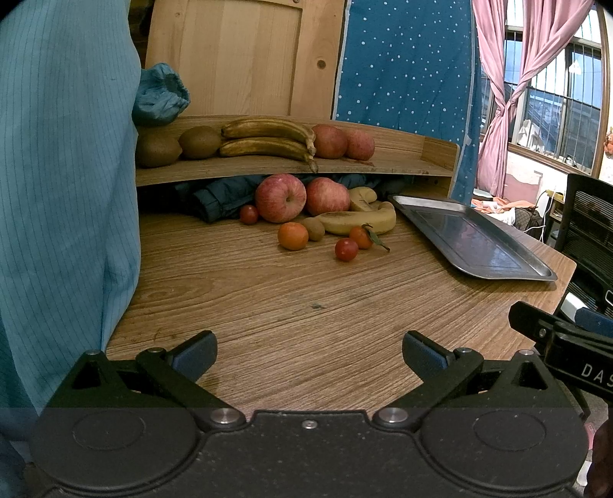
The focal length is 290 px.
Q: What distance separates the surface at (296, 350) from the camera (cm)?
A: 18.1 cm
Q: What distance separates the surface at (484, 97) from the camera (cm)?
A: 218.4 cm
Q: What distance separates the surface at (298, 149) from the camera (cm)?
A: 41.6 cm
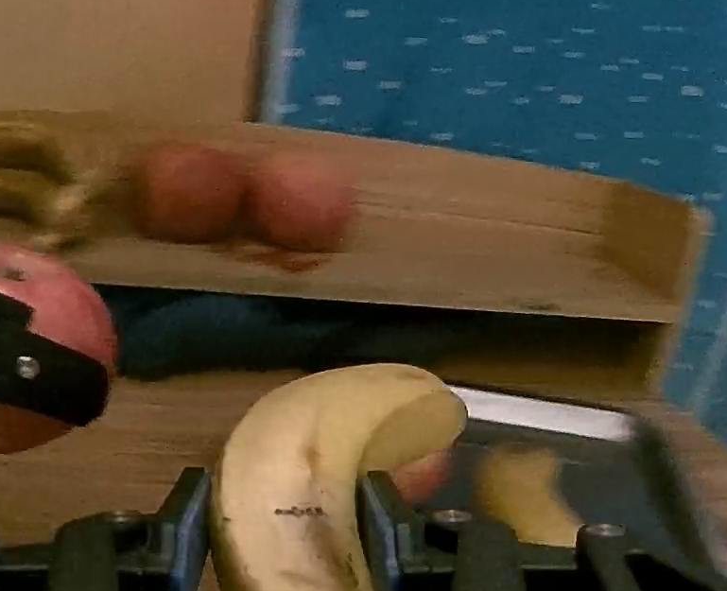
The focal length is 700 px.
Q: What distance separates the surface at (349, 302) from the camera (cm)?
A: 42.9 cm
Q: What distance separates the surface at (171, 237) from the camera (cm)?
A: 40.7 cm
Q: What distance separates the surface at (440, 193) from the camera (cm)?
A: 51.1 cm
